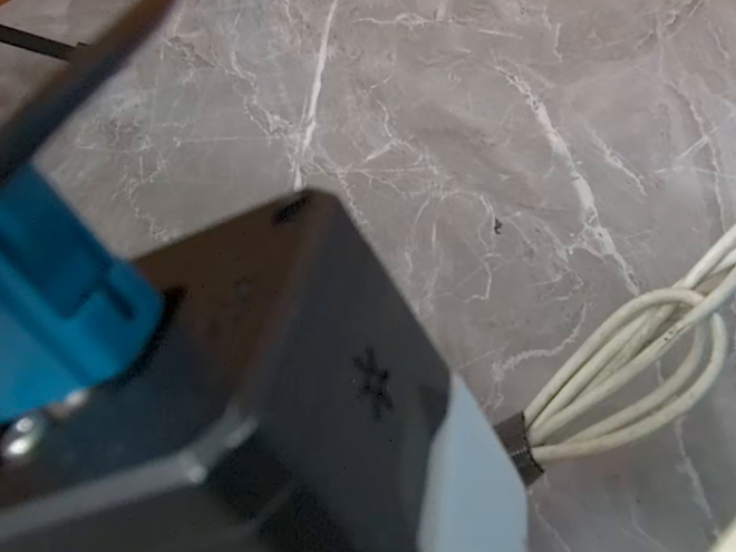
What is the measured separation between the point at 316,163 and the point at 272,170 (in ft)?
0.074

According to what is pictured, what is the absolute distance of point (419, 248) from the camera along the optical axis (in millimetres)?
313

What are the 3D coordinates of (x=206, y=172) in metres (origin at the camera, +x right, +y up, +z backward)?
(-0.075, 0.049, -0.401)

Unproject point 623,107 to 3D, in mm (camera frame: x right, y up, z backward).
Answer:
(120, 74, -333)

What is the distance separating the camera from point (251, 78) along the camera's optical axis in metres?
0.458

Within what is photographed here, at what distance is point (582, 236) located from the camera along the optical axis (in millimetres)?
287

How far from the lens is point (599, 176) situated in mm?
307

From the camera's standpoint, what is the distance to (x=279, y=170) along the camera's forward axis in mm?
384

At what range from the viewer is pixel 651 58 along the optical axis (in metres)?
0.353

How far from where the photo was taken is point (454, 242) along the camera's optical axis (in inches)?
12.16

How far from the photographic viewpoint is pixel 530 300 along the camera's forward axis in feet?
0.897

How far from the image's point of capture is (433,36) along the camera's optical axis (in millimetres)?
431

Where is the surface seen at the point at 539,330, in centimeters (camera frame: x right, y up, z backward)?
(6.3, -1.8, -26.2)
